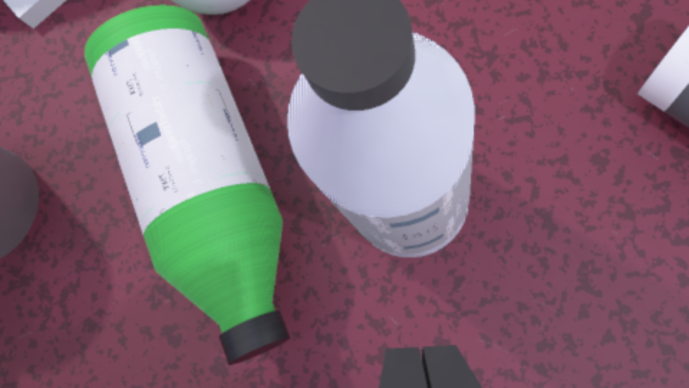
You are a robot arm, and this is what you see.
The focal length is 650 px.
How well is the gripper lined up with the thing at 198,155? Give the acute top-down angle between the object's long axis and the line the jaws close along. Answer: ~69°
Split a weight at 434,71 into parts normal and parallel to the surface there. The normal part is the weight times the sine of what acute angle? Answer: ~25°
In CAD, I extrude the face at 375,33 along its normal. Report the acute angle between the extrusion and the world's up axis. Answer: ~0°
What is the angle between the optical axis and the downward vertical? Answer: ~16°
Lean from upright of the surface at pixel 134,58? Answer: ~88°
